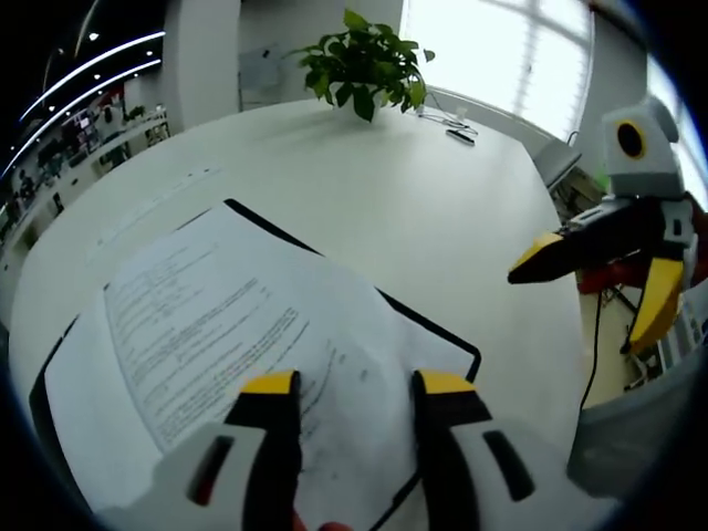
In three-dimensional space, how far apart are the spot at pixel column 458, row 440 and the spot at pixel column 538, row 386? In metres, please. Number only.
0.155
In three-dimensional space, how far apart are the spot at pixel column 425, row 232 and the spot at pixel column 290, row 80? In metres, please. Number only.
2.922
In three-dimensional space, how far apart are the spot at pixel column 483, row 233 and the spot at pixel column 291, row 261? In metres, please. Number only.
0.230
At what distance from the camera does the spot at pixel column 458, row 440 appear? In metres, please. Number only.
0.048
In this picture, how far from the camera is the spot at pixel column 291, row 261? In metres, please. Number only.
0.189
